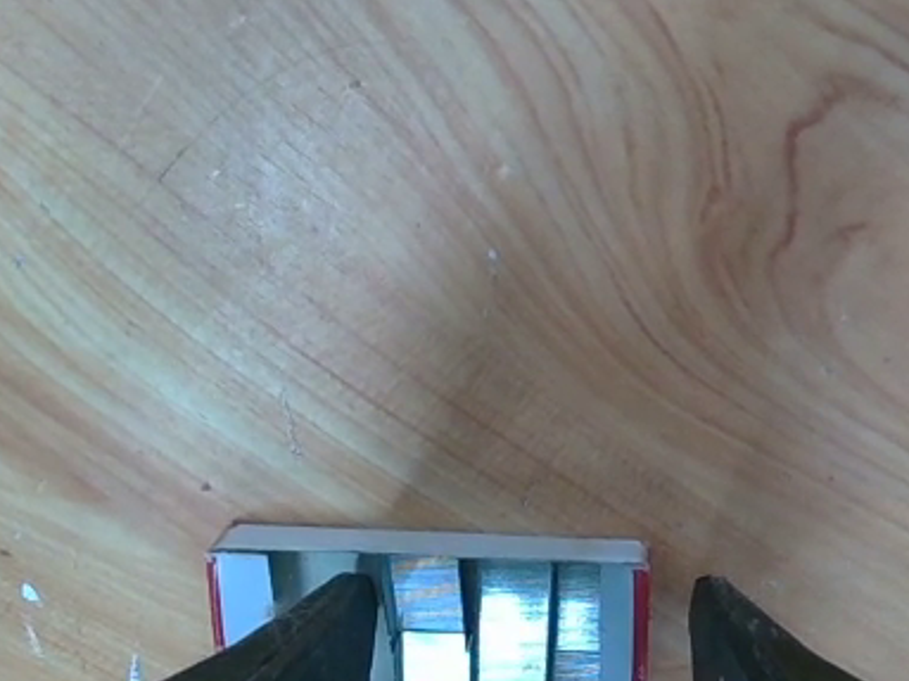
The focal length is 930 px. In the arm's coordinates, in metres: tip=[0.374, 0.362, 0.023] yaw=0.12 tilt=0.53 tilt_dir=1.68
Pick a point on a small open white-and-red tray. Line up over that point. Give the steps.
Small open white-and-red tray: at (428, 551)
Where the gripper would land: (530, 595)
Error right in the image: about -0.016 m
Error up in the image: about 0.008 m
Image right, in the arm's axes = (cos(yaw), sin(yaw)) = (cos(0.12), sin(0.12)) = (0.993, 0.120)
Image up, in the arm's axes = (-sin(yaw), cos(yaw)) = (-0.120, 0.993)
Move = error right * image right + error up * image up = -0.016 * (0.993, 0.120) + 0.008 * (-0.120, 0.993) = (-0.017, 0.006) m
New position = tip + move = (0.374, 0.362) + (-0.017, 0.006) = (0.357, 0.368) m
Length of the move = sqrt((-0.017)^2 + 0.006^2) = 0.018 m
Lined up already (within 0.02 m)? 0.018 < 0.02, so yes
